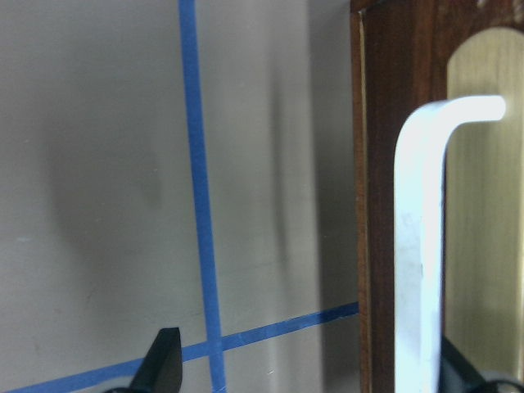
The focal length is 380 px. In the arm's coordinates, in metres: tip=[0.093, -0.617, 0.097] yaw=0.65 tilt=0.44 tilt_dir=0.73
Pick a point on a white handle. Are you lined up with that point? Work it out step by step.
White handle: pixel (417, 246)
Going straight down, the gripper lands at: (219, 274)
Offset right in the image ≈ 0.025 m
Offset up in the image ≈ 0.043 m
Image right, in the arm's axes = (cos(yaw), sin(yaw)) = (cos(0.65), sin(0.65)) = (0.796, 0.605)
Image up, in the arm's axes = (-sin(yaw), cos(yaw)) = (-0.605, 0.796)
Move = offset right × image right + offset up × image up = 0.025 × (0.796, 0.605) + 0.043 × (-0.605, 0.796) = (-0.006, 0.049) m
New position = tip + move = (0.093, -0.617) + (-0.006, 0.049) = (0.087, -0.568) m
Distance to move = √((-0.006)² + 0.049²) = 0.049 m
Lined up (within 0.02 m)? 0.049 ≥ 0.02, so no
